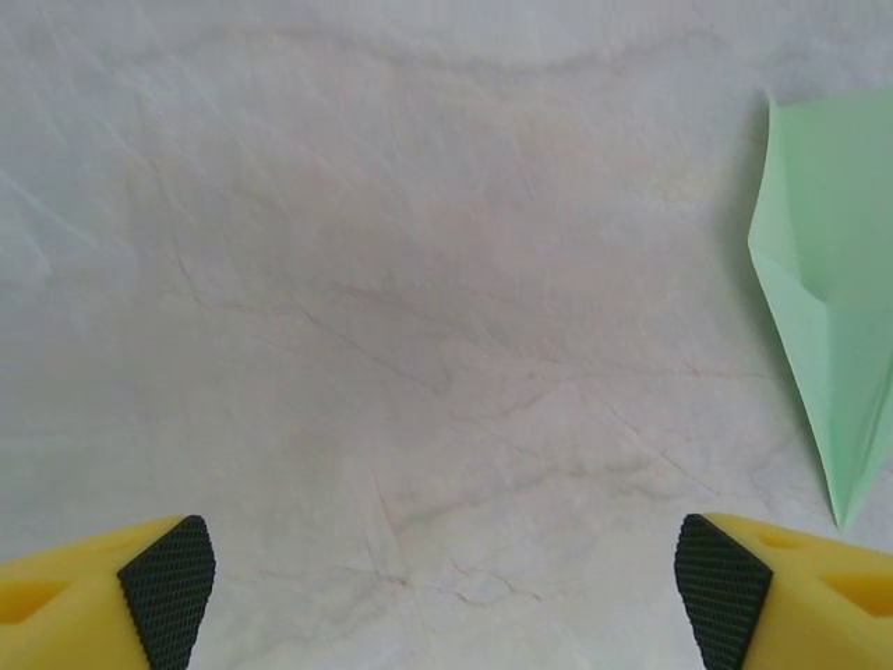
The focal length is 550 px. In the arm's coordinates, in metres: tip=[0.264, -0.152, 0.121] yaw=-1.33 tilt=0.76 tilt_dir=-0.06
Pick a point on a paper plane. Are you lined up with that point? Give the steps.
Paper plane: pixel (825, 309)
Going straight down, the gripper lands at: (360, 515)
Gap right in the picture ≈ 0.219 m
Gap up in the picture ≈ 0.089 m
Picture right, in the arm's axes = (cos(yaw), sin(yaw)) = (cos(-1.33), sin(-1.33)) = (0.238, -0.971)
Picture up, in the arm's axes = (-sin(yaw), cos(yaw)) = (0.971, 0.238)
Move = gap right × picture right + gap up × picture up = 0.219 × (0.238, -0.971) + 0.089 × (0.971, 0.238) = (0.139, -0.191) m
New position = tip + move = (0.264, -0.152) + (0.139, -0.191) = (0.403, -0.343) m
Length of the move = √(0.139² + (-0.191)²) = 0.236 m
Lined up (within 0.02 m)? 0.236 ≥ 0.02, so no
